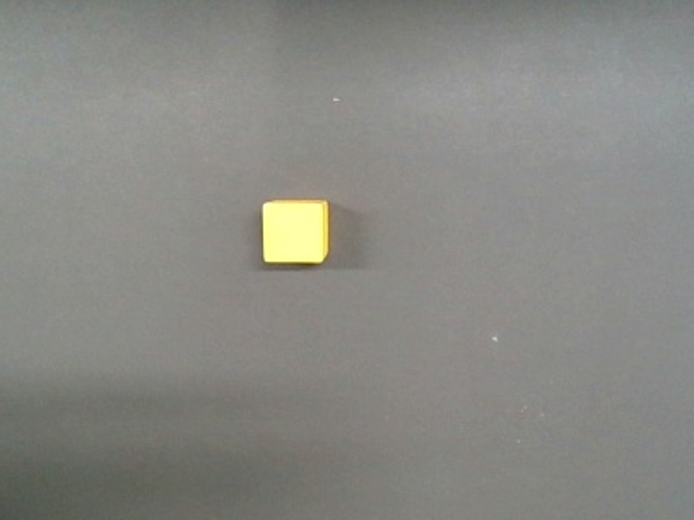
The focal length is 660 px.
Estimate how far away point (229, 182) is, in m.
0.602
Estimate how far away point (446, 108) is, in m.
0.574
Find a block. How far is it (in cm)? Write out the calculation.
Pixel: (293, 223)
Edges: (294, 200), (294, 264)
Size in pixels = 264 − 200 = 64 px
Physical size ≈ 5.2 cm
Depth = focal length × physical size ÷ size in pixels = 660 × 5.2 ÷ 64 = 53.6 cm
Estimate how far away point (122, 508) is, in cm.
67.3
